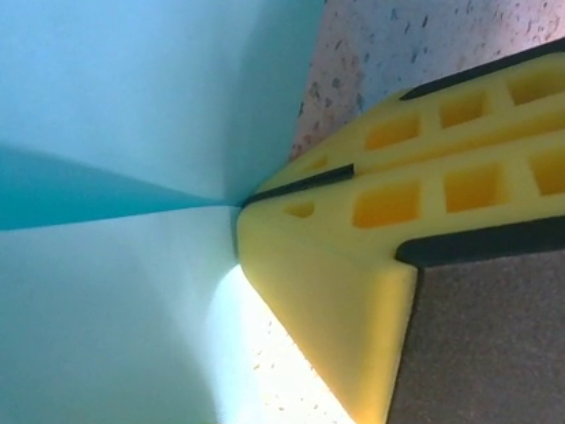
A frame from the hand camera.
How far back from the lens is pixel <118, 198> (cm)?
7.8 cm

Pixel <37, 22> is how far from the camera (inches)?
2.5 in

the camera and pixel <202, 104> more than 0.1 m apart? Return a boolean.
false

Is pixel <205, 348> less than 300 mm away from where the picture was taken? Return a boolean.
true

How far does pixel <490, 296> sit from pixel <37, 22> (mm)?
63 mm

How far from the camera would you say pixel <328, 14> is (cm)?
10.0 cm

